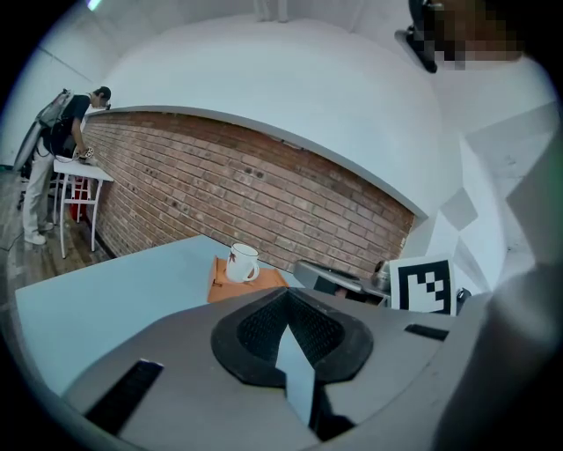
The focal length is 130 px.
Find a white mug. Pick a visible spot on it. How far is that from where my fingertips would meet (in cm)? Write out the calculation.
Where the fingertips would meet: at (290, 285), depth ≈ 11.0 cm
White mug: at (243, 257), depth ≈ 31.2 cm
Forward = object depth - fingertip depth = 31.2 - 11.0 = 20.2 cm
Right of the fingertips ≈ -10.2 cm
Down from the fingertips ≈ 2.7 cm
Distance = √(forward² + right² + down²) = √(20.2² + (-10.2)² + 2.7²) = 22.8 cm
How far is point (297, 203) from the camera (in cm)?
69.6
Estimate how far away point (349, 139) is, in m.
0.54
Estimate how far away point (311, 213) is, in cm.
70.0
